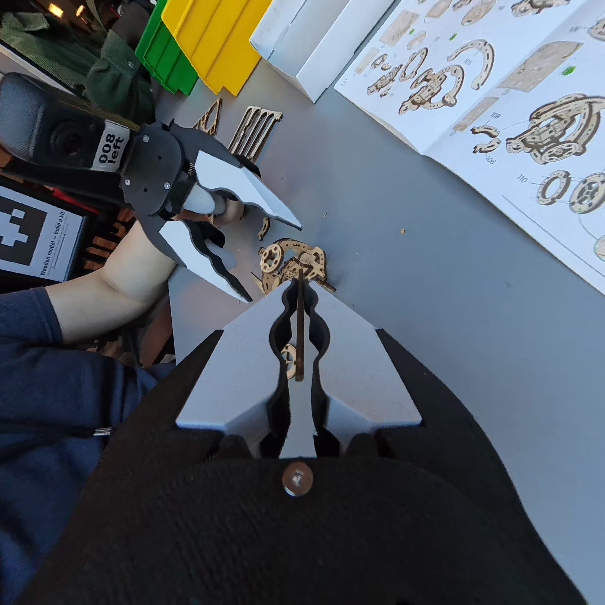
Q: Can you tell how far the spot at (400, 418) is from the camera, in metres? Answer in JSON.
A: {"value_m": 0.065}
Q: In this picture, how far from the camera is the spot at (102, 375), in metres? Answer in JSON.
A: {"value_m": 0.344}
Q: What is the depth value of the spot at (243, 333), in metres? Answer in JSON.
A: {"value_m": 0.094}
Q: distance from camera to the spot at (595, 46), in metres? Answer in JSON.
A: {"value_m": 0.129}
